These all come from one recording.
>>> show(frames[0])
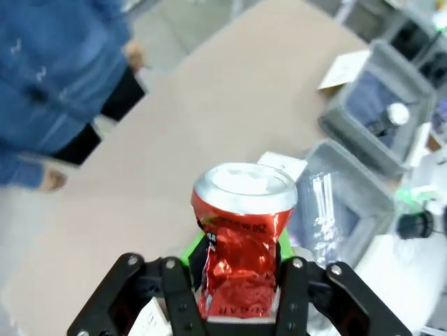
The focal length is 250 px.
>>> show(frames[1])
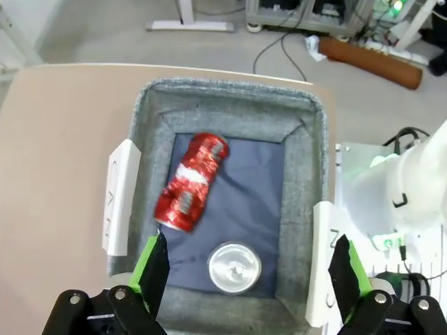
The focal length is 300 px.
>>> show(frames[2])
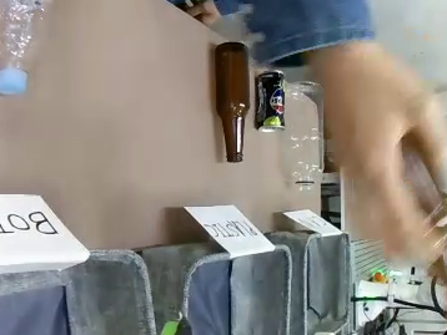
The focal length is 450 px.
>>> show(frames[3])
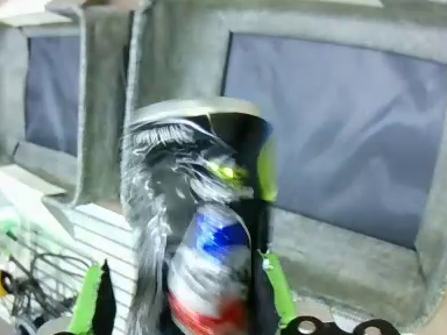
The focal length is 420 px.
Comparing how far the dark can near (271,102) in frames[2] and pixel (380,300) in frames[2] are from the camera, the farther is pixel (380,300) in frames[2].
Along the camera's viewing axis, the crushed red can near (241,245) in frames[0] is 114 millimetres out.
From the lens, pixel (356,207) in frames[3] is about 366 millimetres away.
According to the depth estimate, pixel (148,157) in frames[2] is 587 millimetres from the camera.
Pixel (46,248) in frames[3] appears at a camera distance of 813 millimetres.
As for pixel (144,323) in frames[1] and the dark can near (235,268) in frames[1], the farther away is the dark can near (235,268) in frames[1].
